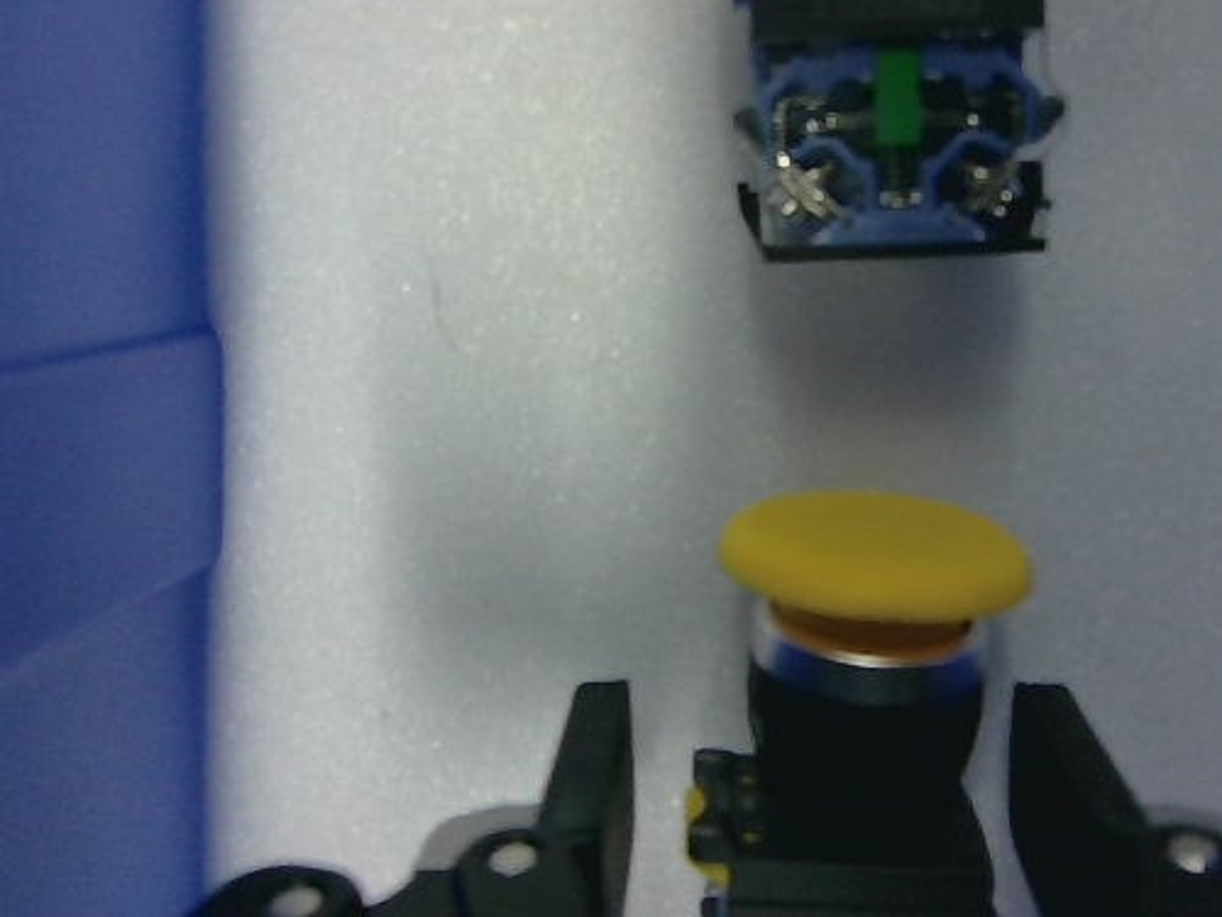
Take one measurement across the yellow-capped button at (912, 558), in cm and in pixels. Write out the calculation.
Physical size ≈ 3.8 cm
Edges: (721, 547), (1029, 565)
Apparent size = √((1029 − 721)² + (565 − 547)²) = 309 px
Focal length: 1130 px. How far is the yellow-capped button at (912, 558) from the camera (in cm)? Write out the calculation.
Distance = focal length × physical size ÷ apparent size = 1130 × 3.8 ÷ 309 = 13.9 cm
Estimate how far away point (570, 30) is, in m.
0.15
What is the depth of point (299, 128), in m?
0.15
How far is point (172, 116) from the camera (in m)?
0.15
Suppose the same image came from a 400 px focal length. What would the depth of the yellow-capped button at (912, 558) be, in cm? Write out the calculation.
Distance = focal length × physical size ÷ apparent size = 400 × 3.8 ÷ 309 = 4.9 cm
